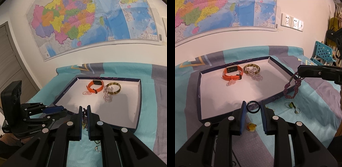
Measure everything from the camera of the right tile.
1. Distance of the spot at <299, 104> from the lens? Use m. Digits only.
0.203
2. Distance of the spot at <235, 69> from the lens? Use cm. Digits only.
27.8
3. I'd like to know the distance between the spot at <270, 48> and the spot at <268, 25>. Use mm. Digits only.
138
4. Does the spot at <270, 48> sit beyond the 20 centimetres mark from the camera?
yep
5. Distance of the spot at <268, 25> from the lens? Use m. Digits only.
0.347
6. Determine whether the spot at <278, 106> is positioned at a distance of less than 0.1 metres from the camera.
nope
